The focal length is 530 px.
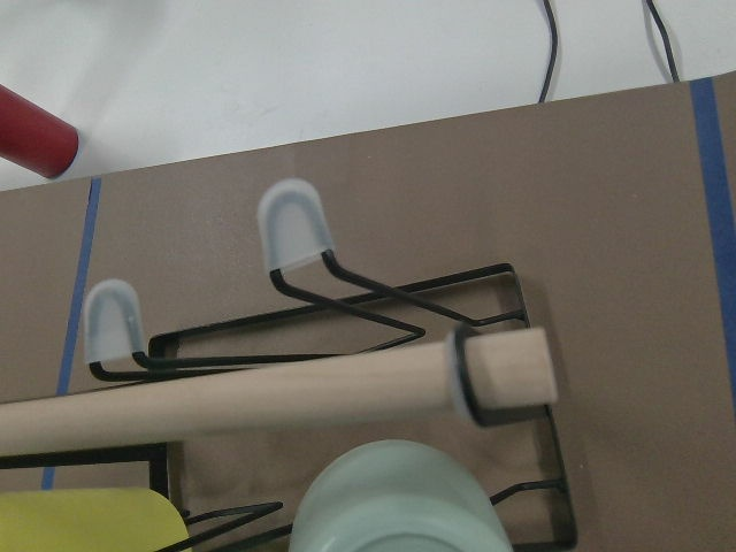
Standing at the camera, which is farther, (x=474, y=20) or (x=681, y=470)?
(x=474, y=20)

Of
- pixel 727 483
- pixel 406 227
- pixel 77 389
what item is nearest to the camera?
pixel 727 483

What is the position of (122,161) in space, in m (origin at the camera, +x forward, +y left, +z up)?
(0.548, 0.252, 0.120)

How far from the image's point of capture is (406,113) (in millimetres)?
443

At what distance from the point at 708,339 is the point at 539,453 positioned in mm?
93

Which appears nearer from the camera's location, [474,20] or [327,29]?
[474,20]

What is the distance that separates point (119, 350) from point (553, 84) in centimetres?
36.8

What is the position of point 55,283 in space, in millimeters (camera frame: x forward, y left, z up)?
(398, 233, -4)

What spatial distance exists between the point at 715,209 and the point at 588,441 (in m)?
0.126

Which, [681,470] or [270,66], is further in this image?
[270,66]

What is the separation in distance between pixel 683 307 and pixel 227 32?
486 mm

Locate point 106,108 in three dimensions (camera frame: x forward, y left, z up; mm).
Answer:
(575, 282, 183)

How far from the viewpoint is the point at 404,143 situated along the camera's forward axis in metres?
0.321

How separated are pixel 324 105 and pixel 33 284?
277 millimetres

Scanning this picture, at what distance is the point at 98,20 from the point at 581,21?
0.529m

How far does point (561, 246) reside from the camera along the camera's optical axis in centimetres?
27.5

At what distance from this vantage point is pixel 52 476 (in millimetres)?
360

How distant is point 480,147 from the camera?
30.3 cm

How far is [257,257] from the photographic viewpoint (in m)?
0.341

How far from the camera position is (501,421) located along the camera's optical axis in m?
0.102

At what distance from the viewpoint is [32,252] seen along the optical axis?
41.5 cm

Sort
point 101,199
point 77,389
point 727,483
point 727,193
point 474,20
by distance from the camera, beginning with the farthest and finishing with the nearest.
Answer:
point 474,20 > point 101,199 > point 77,389 > point 727,193 > point 727,483

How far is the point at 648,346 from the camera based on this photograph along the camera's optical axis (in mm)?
251
